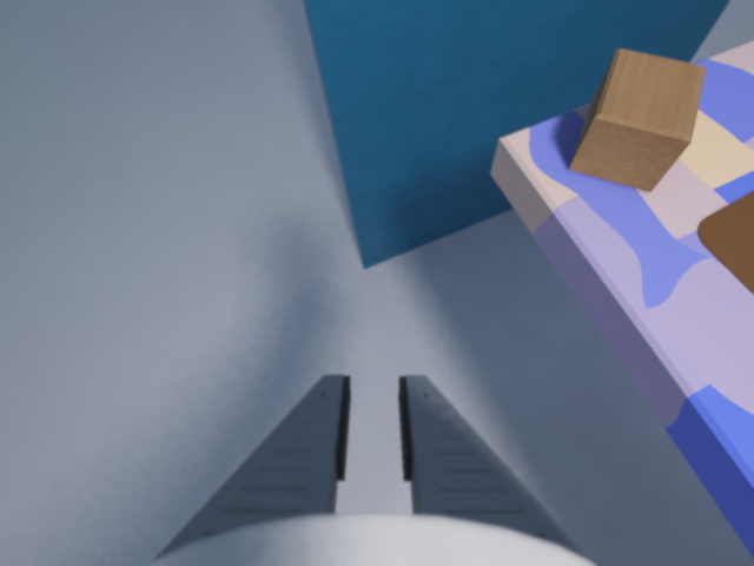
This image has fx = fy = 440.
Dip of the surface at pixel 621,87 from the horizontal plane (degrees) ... 0
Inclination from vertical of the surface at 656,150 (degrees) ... 0
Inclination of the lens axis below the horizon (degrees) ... 65
